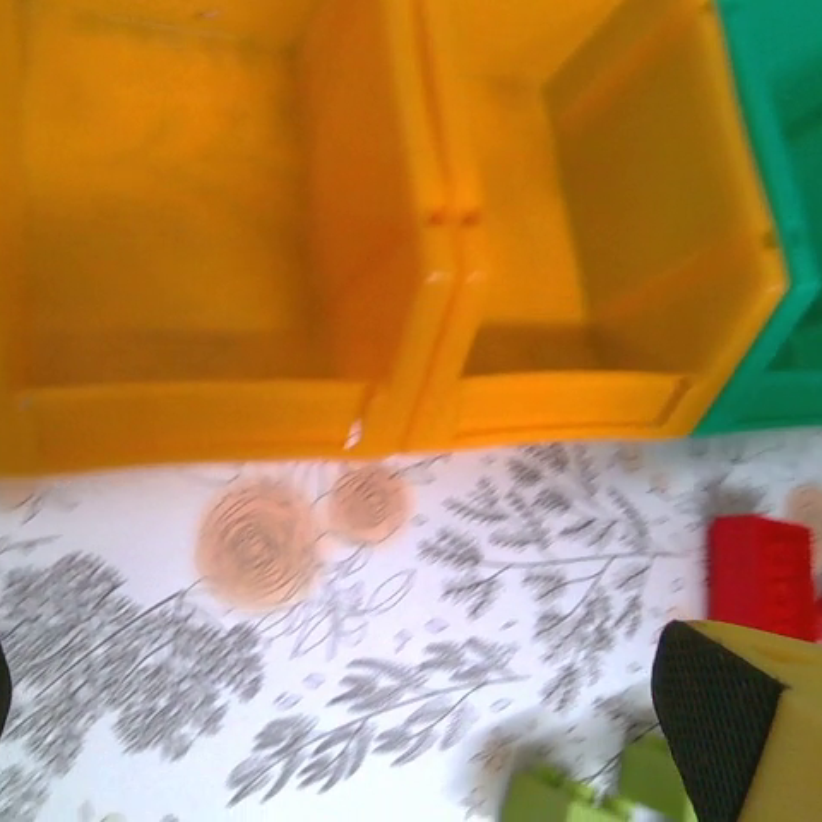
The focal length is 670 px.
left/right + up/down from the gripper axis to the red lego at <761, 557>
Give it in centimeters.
17.3 cm to the right, 9.3 cm down

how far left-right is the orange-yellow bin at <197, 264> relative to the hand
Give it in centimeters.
4.3 cm to the left

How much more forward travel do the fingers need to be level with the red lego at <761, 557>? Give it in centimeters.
14.0 cm

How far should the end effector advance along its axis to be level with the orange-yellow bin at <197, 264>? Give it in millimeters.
161 mm

